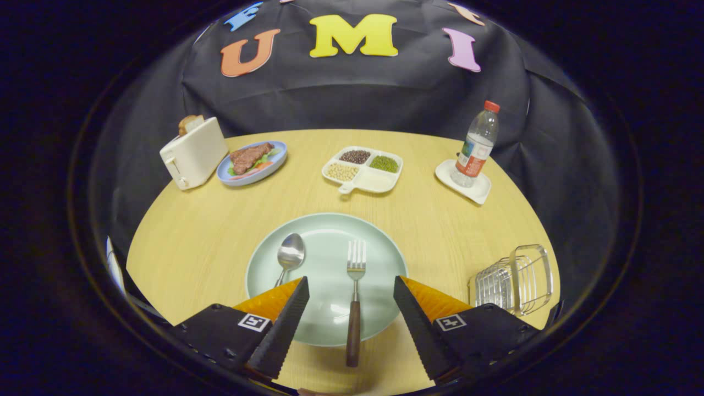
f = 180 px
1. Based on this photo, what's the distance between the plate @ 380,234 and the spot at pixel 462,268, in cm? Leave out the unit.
14
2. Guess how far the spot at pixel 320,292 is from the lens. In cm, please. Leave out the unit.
19
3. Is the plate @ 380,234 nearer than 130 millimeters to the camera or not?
no
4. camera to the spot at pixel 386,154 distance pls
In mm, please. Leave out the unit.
438
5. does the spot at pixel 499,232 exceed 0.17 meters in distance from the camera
yes
